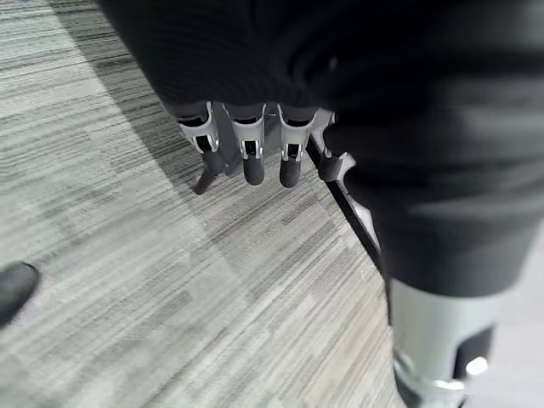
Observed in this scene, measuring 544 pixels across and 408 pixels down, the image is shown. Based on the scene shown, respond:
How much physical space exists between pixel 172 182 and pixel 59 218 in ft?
0.70

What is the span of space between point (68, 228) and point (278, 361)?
1.754 feet

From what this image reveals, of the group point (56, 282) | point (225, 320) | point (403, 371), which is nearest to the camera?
point (403, 371)

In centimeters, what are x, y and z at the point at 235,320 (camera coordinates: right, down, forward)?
(-9.7, 23.2, 61.8)

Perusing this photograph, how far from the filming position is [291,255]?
0.75m

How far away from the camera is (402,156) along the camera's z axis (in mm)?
61

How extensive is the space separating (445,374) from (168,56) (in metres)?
0.13

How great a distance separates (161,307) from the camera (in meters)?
0.54

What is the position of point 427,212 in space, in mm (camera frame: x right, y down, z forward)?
(37, -2, 65)

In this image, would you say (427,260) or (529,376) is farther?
(529,376)

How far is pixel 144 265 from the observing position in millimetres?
540

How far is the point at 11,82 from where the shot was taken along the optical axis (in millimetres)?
479

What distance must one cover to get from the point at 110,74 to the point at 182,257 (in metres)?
0.43

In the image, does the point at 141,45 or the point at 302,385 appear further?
the point at 302,385

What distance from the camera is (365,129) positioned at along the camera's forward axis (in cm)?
6.3

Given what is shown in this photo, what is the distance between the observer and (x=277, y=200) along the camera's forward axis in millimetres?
765

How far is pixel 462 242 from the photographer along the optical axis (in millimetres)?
66

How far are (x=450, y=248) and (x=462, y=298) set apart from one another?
0.02 metres

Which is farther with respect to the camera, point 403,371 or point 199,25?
point 403,371

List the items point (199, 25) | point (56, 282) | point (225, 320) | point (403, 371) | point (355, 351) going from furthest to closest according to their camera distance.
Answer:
point (355, 351)
point (225, 320)
point (56, 282)
point (403, 371)
point (199, 25)

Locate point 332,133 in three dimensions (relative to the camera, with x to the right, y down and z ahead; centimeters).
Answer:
(1.6, -2.4, 7.4)

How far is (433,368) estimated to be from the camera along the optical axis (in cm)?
8.9

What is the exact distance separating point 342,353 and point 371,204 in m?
0.81
